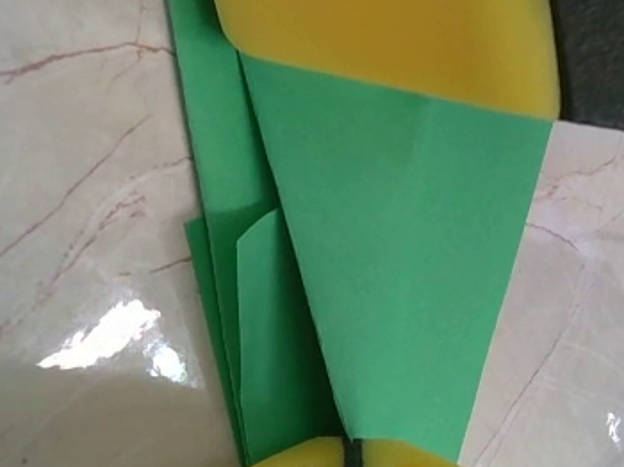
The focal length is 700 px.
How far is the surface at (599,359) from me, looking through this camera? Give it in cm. Somewhere near 17.2cm.
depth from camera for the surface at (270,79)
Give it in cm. About 8.4cm from the camera.
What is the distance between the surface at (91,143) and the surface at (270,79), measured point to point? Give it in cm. The distance is about 2.3cm.
